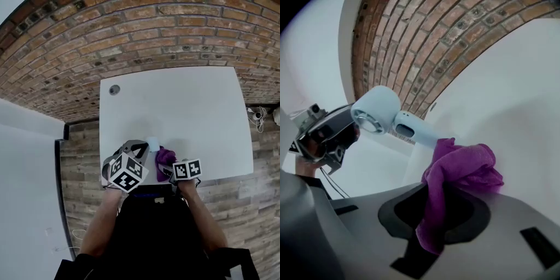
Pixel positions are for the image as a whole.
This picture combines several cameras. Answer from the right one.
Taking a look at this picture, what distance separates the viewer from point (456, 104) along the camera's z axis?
0.23 meters

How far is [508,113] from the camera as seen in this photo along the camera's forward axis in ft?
0.25

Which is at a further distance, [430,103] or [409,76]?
[430,103]

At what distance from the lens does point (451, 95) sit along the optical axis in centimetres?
30.4

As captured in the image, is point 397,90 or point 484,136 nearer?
point 484,136

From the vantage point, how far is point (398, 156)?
125.7 centimetres

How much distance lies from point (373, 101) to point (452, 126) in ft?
0.60

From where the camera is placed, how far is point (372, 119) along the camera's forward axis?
106mm

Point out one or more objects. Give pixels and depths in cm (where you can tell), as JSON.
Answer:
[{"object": "crumpled purple cloth", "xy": [468, 164]}, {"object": "pale blue hand-held fan", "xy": [400, 124], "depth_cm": 12.2}]

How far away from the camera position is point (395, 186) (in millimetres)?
1148

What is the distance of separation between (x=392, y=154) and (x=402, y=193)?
123.8 cm

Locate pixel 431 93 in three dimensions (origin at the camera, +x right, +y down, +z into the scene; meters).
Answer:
(0.069, -0.304, 0.497)

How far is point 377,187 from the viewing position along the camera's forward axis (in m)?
1.06

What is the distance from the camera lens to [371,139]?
1.17m

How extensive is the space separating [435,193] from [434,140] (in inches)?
2.96

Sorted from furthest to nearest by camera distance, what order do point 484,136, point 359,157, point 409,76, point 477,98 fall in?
point 359,157 > point 409,76 > point 477,98 > point 484,136

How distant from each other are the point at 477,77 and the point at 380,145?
1.30m

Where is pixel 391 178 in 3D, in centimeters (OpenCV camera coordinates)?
(-43.9, 56.5, 115.7)
